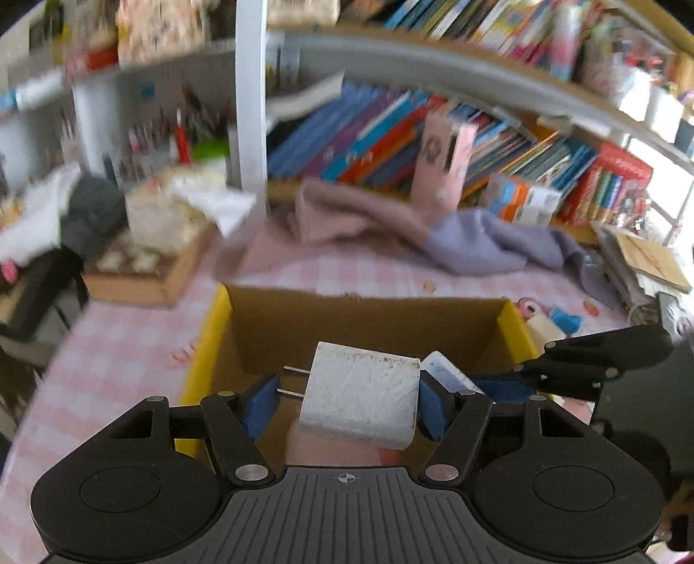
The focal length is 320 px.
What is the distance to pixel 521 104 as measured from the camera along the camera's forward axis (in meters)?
0.555

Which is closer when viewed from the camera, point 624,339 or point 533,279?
point 624,339

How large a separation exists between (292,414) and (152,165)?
61.6 cm

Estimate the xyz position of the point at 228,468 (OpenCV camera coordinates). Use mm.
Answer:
(-26, 37, 60)

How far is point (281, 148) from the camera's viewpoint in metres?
0.520

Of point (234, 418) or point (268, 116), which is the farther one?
point (268, 116)

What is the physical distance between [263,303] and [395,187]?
1.327 feet

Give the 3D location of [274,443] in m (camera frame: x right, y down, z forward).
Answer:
(-0.066, 0.126, 0.260)

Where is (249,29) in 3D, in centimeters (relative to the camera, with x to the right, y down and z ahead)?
(-13.4, -36.5, 30.9)

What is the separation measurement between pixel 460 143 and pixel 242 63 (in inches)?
13.21

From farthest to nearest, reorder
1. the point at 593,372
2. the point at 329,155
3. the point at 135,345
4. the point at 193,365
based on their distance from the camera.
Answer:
1. the point at 329,155
2. the point at 135,345
3. the point at 193,365
4. the point at 593,372

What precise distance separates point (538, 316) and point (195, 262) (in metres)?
0.466

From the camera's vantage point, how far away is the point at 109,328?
1.069ft

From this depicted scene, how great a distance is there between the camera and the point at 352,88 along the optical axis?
45.2 cm

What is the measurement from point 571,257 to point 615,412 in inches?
19.72

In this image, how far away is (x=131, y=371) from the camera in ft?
0.951

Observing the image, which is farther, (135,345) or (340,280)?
(340,280)

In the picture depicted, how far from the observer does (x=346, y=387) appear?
126 mm

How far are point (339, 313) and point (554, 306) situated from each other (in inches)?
14.30

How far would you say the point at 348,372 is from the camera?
0.425 ft

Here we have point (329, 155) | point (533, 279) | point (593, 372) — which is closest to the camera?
point (593, 372)

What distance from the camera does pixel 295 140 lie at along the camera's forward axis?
51.1 centimetres

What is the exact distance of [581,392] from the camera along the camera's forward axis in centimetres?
13.5
